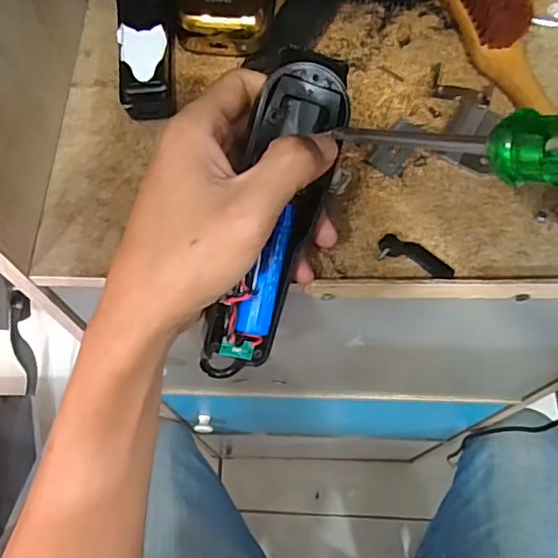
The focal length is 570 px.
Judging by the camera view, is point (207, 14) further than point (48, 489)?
Yes

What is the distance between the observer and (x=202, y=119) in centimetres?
26.0

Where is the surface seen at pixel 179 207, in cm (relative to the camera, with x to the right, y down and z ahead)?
(-4.4, -3.2, 25.0)

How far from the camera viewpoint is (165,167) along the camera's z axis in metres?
0.257

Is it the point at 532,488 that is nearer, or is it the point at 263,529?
the point at 532,488

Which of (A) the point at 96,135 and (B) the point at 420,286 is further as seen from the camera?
(A) the point at 96,135

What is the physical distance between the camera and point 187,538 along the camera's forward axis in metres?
0.581

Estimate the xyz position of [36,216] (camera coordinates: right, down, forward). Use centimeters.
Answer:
(-14.0, -3.6, 32.5)

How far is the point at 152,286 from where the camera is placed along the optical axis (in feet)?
0.828

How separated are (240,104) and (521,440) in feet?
1.814

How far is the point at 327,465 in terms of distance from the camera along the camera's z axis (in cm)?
111.1

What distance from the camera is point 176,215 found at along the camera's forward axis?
249 millimetres

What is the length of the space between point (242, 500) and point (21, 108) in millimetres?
979

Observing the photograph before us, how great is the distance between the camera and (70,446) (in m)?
0.269

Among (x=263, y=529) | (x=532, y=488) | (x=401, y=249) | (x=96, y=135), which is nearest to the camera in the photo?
(x=401, y=249)

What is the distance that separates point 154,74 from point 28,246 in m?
0.123

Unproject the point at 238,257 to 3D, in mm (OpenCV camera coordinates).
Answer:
(-18, -10, 250)

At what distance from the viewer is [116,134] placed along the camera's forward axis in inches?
13.89

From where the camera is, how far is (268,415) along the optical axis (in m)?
0.746

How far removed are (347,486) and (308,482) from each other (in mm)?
76

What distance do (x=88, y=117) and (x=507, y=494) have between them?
21.80 inches

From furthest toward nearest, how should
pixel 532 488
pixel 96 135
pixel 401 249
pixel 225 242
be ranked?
pixel 532 488 → pixel 96 135 → pixel 401 249 → pixel 225 242

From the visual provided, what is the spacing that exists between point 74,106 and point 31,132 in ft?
0.181
